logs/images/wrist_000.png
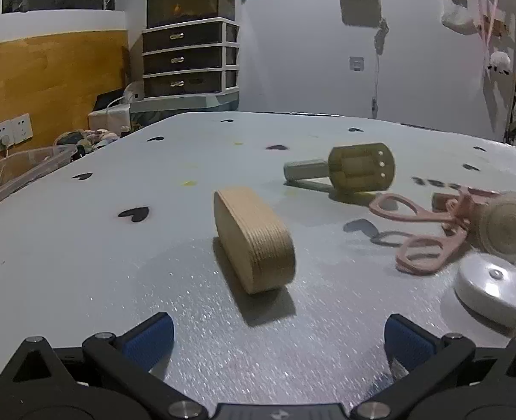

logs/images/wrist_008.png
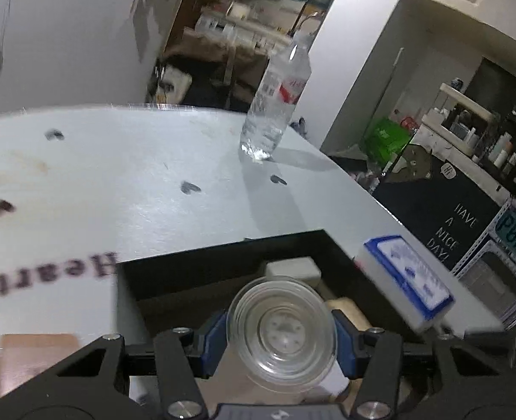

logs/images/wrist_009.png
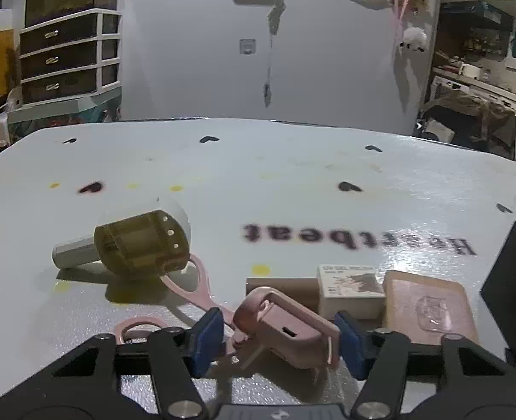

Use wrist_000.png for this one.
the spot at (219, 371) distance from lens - 0.131 m
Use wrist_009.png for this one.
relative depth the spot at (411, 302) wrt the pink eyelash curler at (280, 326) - 0.048 m
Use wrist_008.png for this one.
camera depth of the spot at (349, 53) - 1.608 m
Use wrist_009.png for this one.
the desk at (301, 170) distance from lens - 0.383 m
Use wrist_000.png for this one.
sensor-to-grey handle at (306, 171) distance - 0.311 m
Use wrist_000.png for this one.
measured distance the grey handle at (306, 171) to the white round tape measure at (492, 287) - 0.204 m
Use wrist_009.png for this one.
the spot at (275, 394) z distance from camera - 0.140 m
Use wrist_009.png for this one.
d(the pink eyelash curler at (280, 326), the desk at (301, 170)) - 0.275 m
